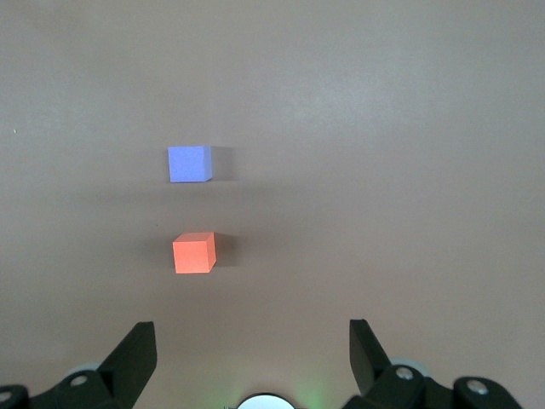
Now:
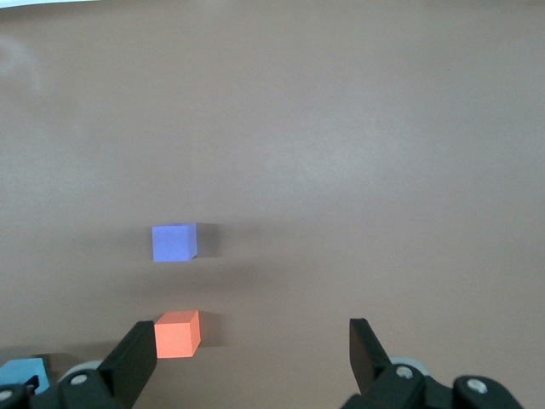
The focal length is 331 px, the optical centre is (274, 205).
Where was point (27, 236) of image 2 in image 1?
[46, 158]
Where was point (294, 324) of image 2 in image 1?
[305, 246]
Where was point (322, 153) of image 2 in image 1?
[340, 75]
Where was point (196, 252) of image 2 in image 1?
[211, 175]
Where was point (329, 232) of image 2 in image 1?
[343, 157]
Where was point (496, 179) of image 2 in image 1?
[519, 105]
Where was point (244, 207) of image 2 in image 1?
[259, 130]
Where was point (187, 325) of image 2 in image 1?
[204, 244]
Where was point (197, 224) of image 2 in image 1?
[213, 147]
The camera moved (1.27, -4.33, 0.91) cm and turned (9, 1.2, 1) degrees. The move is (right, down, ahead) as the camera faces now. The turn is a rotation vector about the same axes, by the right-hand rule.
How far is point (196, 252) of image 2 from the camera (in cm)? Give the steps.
Same point in image 1: (211, 175)
Lens distortion: small
Corrected for the turn = (211, 175) rotated by (-9, -1.2, -1) degrees = (204, 228)
Disparity in y = 228 − 252 = -24 px
Pixels from centre = 228 − 205 = 23 px
Depth = (focal length × move down − pixels from centre × move ahead) / disparity = (331 × (-4.33) − 23 × 0.91) / (-24) = (-1433.23 − 20.93) / (-24) = -1454.16 / (-24) = 60.6 cm
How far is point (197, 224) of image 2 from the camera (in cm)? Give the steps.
Same point in image 1: (213, 147)
Lens distortion: small
Corrected for the turn = (213, 147) rotated by (-9, -1.2, -1) degrees = (206, 201)
Disparity in y = 201 − 224 = -23 px
Pixels from centre = 201 − 205 = -4 px
Depth = (focal length × move down − pixels from centre × move ahead) / disparity = (331 × (-4.33) − (-4) × 0.91) / (-23) = (-1433.23 − (-3.64)) / (-23) = -1429.59 / (-23) = 62.2 cm
